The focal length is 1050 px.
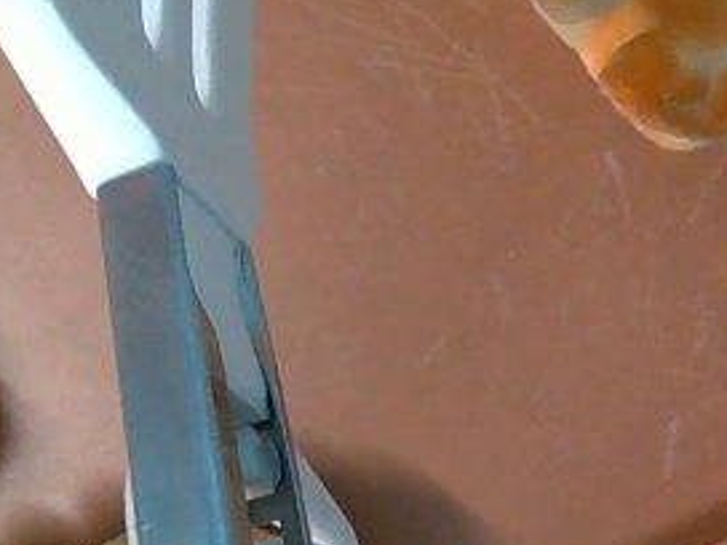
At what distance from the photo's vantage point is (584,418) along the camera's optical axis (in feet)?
0.691

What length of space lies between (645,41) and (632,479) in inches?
3.84

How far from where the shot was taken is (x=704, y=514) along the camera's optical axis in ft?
0.697

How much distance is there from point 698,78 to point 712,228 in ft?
0.173

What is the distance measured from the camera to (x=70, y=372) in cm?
21.8

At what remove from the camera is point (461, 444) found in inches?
8.43

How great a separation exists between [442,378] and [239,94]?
113 millimetres

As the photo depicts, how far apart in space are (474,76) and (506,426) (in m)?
0.069

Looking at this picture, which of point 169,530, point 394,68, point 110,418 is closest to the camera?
point 169,530

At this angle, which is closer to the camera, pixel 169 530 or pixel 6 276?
pixel 169 530

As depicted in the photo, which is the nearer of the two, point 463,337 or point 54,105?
point 54,105

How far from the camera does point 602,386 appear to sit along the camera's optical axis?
0.684ft

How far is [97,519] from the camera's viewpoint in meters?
0.225

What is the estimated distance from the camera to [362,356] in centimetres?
21.2

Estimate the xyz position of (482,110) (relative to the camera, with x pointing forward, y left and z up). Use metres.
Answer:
(0.199, -0.023, 0.030)

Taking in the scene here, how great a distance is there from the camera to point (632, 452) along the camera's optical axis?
211 mm

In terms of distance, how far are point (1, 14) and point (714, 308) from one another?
0.150m

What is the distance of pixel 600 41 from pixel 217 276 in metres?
0.089

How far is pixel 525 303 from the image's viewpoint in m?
0.206

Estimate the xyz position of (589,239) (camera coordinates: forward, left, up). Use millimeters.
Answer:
(202, -44, 7)

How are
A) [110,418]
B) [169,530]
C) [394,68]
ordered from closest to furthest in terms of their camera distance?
[169,530], [394,68], [110,418]

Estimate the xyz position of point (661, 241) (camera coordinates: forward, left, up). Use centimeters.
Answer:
(20.1, -5.8, 0.6)
